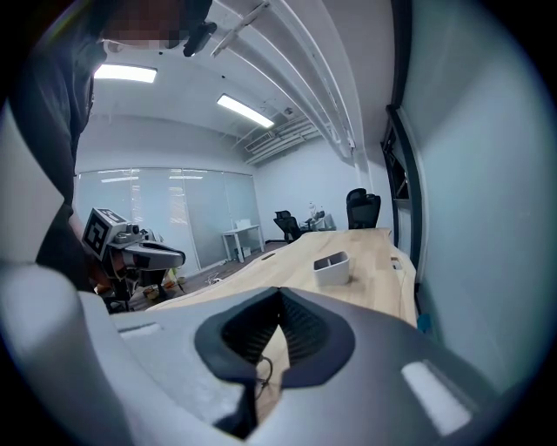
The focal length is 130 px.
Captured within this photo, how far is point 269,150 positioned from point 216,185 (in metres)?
1.916

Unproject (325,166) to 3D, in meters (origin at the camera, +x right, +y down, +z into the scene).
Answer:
(1.259, -1.508, 3.294)

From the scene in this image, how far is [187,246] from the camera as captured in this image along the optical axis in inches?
106.10

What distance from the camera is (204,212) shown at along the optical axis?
10.276ft

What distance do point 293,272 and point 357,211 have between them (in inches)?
40.39

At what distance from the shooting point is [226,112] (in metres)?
2.491

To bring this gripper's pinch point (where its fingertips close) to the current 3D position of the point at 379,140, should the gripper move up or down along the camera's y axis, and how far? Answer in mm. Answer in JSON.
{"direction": "up", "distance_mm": 1314}

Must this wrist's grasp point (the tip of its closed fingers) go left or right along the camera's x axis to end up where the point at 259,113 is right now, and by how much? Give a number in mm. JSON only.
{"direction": "left", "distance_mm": 367}

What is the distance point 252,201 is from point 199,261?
2588 mm

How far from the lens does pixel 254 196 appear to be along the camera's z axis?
4.621 m

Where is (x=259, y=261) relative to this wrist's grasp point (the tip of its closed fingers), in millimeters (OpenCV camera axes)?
(-107, 184, 658)

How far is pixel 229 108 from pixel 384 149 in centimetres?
267.9

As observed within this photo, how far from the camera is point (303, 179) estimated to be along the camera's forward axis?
145.14 inches

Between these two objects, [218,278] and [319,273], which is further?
[218,278]

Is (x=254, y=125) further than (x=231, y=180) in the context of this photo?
No

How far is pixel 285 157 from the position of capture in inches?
154.45

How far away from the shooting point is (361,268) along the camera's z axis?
1.487ft

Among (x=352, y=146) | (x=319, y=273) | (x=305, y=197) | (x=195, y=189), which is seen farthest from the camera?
(x=305, y=197)

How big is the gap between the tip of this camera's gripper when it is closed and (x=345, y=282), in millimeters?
391

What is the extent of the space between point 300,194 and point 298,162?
984mm

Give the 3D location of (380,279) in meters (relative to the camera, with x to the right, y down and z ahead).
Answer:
(0.341, 0.190, 0.353)

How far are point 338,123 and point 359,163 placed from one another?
1371 mm

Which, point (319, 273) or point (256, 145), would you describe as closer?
point (319, 273)

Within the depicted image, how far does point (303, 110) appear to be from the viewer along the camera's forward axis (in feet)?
3.870

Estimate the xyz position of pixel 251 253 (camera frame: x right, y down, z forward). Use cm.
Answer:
(-81.0, 93.2, 387.3)

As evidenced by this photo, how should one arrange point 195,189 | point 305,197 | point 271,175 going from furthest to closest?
1. point 271,175
2. point 305,197
3. point 195,189

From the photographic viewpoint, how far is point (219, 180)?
3.536m
